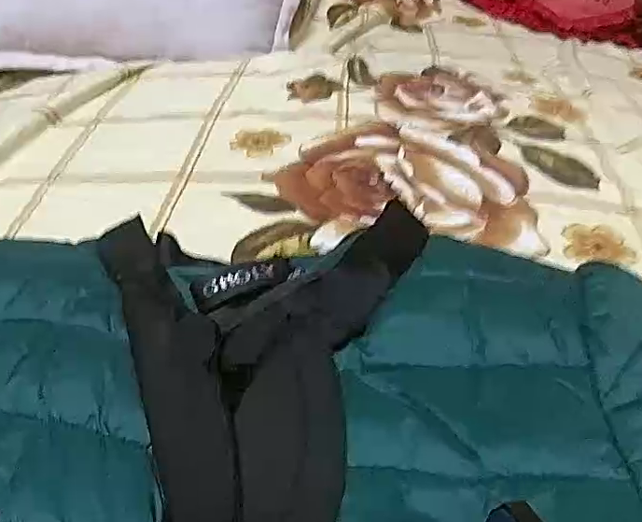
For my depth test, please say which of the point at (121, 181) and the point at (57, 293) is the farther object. the point at (121, 181)
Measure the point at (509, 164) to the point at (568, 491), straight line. about 0.275 meters
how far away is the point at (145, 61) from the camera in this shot about 0.583 meters
